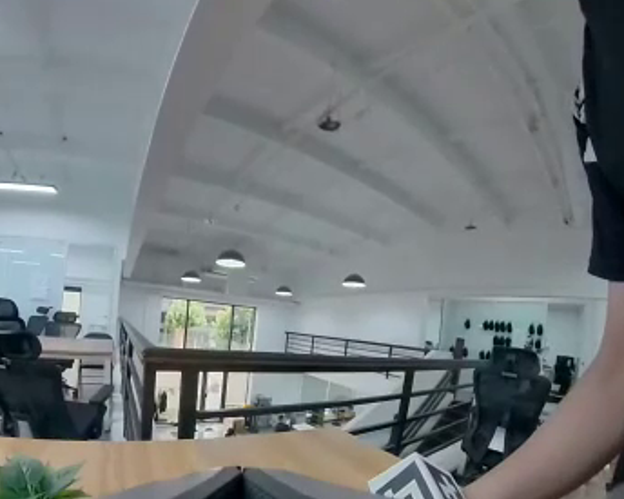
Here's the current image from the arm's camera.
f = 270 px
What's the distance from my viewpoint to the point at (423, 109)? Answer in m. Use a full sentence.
The point at (423, 109) has a depth from the camera of 3.223 metres.
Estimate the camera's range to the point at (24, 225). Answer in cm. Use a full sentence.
The point at (24, 225) lies at roughly 336.4 centimetres from the camera.
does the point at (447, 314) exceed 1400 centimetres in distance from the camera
no
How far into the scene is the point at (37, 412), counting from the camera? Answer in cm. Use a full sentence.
The point at (37, 412) has a depth from the camera of 69.7 centimetres.
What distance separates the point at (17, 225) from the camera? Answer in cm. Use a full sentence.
The z-distance from the camera to the point at (17, 225) is 326.2 centimetres.
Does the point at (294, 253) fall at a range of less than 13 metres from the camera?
yes
